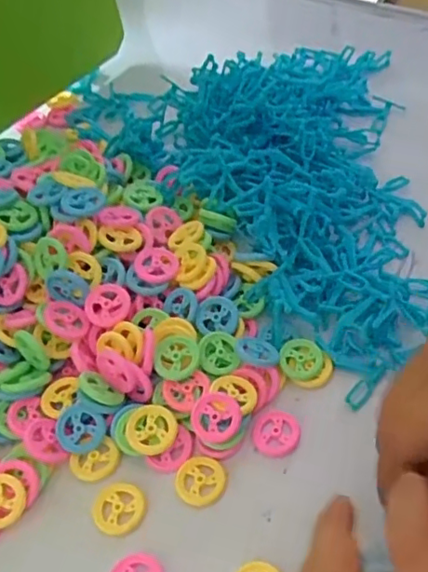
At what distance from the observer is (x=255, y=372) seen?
1.205 feet

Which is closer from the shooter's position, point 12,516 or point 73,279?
point 12,516

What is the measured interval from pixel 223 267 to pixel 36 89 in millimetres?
394

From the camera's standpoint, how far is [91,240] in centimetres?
42.3

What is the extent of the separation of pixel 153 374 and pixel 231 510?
0.318ft

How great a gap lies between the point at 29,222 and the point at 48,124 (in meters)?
0.20

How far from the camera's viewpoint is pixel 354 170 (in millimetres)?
491

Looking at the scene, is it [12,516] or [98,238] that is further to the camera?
[98,238]

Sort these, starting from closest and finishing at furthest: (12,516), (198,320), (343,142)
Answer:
(12,516) → (198,320) → (343,142)

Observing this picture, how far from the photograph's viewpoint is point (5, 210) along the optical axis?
1.441 ft

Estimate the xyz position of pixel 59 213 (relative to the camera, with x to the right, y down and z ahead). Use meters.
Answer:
(-0.105, -0.048, 0.425)

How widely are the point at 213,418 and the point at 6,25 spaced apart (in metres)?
0.49

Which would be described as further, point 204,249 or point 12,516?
point 204,249

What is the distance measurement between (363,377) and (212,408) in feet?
0.34

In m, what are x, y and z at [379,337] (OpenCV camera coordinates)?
(0.112, 0.035, 0.377)

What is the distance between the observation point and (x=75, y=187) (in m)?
0.44

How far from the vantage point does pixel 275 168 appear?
469 millimetres

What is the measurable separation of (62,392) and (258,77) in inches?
12.19

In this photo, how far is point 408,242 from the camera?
0.45 metres

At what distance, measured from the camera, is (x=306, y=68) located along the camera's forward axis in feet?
1.93

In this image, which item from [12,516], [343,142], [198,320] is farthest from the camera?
[343,142]

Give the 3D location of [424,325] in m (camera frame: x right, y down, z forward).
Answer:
(0.144, 0.027, 0.379)

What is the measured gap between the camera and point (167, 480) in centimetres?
34.2
